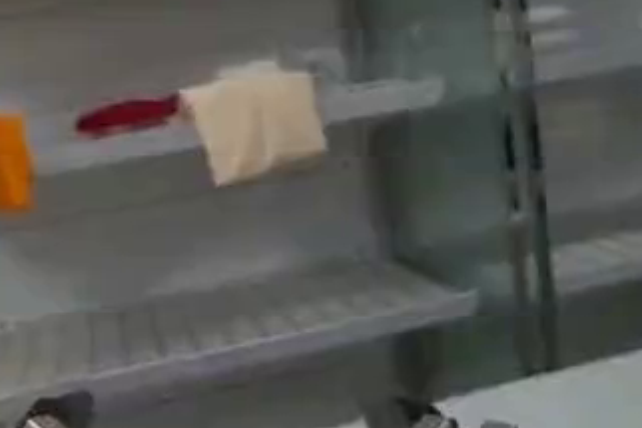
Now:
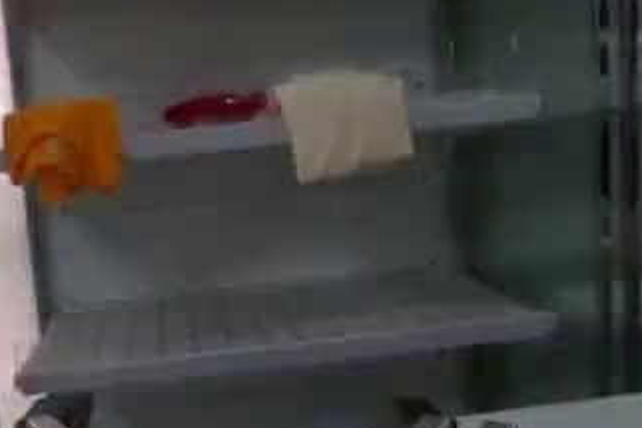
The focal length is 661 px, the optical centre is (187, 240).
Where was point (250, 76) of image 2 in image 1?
[161, 80]
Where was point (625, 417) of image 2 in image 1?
[542, 396]
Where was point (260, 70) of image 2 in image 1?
[171, 73]
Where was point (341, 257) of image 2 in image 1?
[270, 254]
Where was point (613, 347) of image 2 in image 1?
[531, 321]
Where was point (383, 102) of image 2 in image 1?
[292, 98]
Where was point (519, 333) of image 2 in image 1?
[445, 315]
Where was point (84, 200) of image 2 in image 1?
[3, 218]
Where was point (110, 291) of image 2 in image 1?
[39, 310]
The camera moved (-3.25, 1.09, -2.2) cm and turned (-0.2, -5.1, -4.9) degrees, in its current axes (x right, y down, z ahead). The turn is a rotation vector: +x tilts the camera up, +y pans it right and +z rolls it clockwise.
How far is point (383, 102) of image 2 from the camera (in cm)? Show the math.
Same point in image 1: (292, 98)
Lens distortion: small
Without the rotation = (292, 98) rotated by (0.2, 5.1, 4.9) degrees = (366, 105)
Shift in x = 366 − 383 = -17 px
Pixels from centre = 366 − 187 = 179 px
Depth = (focal length × move right − pixels from centre × move ahead) / shift = (661 × (-3.25) − 179 × (-2.2)) / (-17) = (-2148.25 − (-393.8)) / (-17) = -1754.45 / (-17) = 103.2 cm
